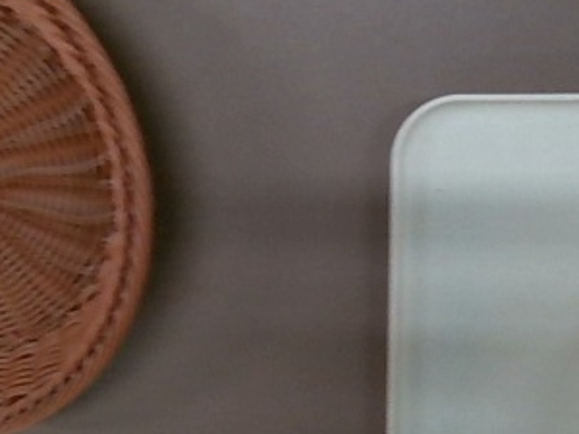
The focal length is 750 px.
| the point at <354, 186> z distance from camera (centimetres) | 41.4 |
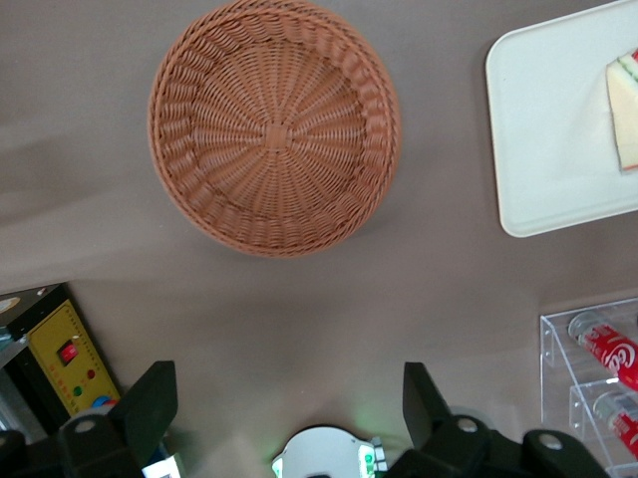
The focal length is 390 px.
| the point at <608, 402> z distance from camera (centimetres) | 56.9 |
